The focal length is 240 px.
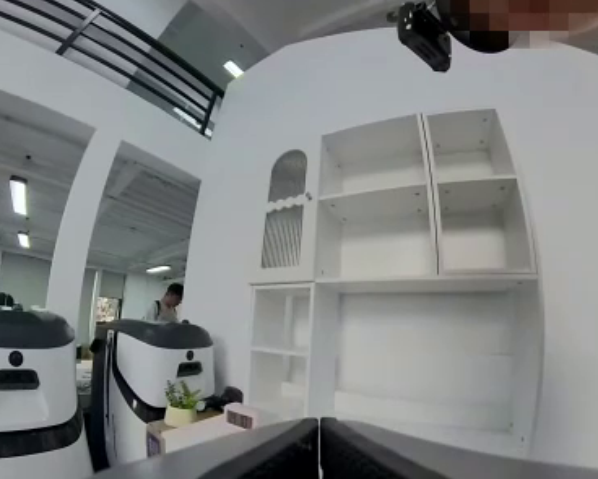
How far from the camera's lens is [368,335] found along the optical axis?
96.2cm

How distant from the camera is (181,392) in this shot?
796 millimetres

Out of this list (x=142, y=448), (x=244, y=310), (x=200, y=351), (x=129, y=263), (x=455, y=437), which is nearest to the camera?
(x=455, y=437)

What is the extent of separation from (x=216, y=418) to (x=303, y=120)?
5.708 ft

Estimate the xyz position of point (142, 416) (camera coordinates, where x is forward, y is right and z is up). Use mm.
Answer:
(826, -741, -754)

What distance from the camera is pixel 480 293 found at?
778 mm

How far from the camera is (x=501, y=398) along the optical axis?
1.940 feet

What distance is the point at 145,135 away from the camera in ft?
6.044

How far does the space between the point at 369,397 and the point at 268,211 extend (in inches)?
34.38

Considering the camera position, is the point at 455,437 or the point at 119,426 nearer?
the point at 455,437

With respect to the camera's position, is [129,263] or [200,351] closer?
[200,351]

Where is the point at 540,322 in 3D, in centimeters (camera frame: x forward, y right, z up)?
(46.0, 64.7, -18.2)

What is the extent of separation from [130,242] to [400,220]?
193.95 inches

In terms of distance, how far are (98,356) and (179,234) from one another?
9.928 ft

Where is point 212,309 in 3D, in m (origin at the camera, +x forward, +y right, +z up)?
(1.611, -0.610, -0.464)

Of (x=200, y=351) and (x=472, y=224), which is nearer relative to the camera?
(x=472, y=224)

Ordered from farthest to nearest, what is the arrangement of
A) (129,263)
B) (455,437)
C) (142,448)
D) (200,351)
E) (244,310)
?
(129,263) > (244,310) > (200,351) > (142,448) > (455,437)

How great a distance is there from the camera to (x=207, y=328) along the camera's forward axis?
158.5cm

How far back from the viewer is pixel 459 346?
753 mm

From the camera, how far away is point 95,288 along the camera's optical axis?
17.653 ft

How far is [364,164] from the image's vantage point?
3.905 ft

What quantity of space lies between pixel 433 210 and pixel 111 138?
2110 millimetres

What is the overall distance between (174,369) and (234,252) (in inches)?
32.58
